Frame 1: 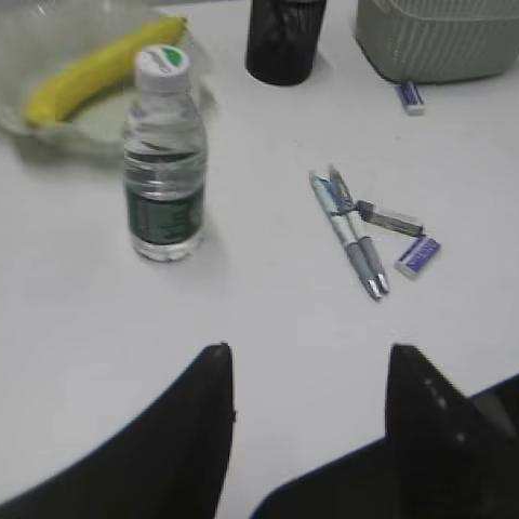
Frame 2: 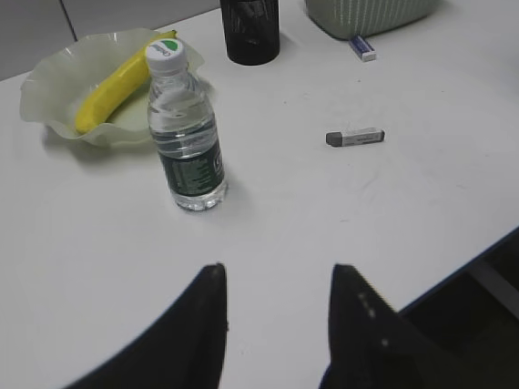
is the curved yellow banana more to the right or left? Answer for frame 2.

left

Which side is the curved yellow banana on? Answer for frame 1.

left

